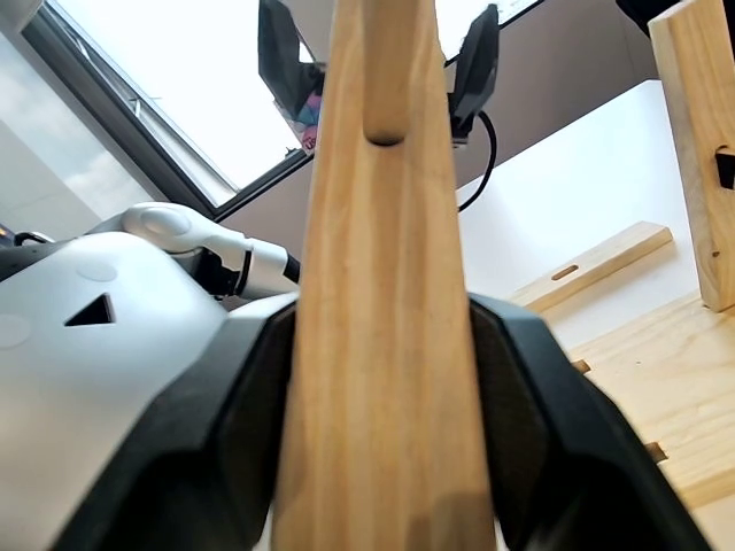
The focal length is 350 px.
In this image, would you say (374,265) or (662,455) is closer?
(374,265)

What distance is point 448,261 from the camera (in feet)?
0.286

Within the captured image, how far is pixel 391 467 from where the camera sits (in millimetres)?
68

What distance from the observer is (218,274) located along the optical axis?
36.7cm

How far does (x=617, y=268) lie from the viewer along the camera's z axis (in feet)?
1.275

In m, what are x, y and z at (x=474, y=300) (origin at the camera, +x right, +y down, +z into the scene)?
(0.024, 0.002, 0.084)

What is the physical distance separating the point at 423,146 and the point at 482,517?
0.298 feet

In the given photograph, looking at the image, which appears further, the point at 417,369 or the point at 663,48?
the point at 663,48

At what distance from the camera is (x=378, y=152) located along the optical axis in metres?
0.099

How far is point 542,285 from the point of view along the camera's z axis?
0.422 metres

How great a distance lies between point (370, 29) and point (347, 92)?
2.7 cm

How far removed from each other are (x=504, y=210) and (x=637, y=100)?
14.36 inches

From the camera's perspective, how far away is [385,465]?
0.223 ft

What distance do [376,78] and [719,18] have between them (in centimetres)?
25.5

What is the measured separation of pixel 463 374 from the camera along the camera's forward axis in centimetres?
7.5

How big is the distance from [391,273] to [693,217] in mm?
300

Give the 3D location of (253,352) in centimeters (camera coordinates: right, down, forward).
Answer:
(-2.2, 1.1, 6.4)

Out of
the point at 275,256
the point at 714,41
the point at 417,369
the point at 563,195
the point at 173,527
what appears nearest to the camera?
the point at 173,527

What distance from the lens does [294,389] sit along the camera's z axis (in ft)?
0.245

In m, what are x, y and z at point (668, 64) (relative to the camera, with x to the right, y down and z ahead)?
(0.189, -0.145, 0.218)

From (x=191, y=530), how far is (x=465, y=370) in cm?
5.7

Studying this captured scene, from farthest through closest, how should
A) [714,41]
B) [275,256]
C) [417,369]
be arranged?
[275,256], [714,41], [417,369]

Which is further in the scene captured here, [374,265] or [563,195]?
[563,195]
